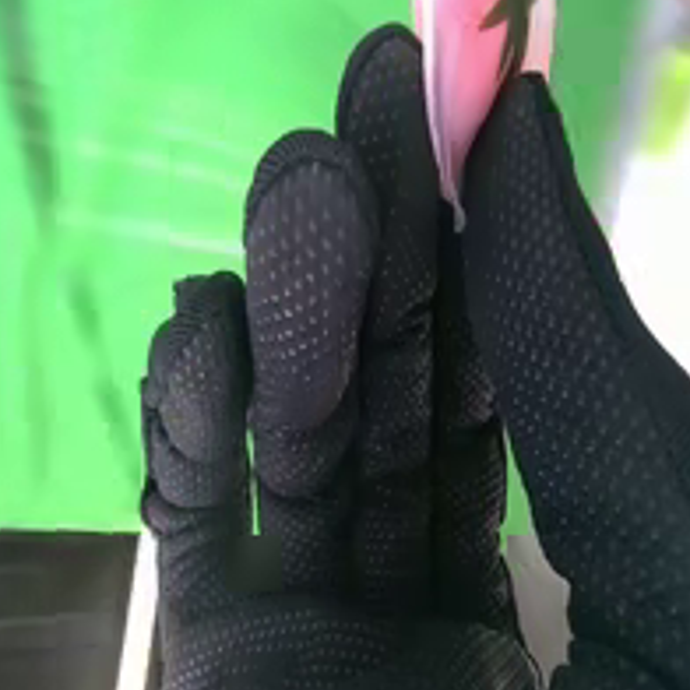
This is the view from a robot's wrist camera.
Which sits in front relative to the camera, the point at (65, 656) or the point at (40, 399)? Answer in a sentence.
The point at (40, 399) is nearer the lens.
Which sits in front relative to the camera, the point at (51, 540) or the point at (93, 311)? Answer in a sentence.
The point at (93, 311) is nearer the lens.
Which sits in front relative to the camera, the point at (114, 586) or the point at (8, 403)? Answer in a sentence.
The point at (8, 403) is nearer the lens.
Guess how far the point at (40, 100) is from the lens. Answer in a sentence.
It's about 947 mm away.
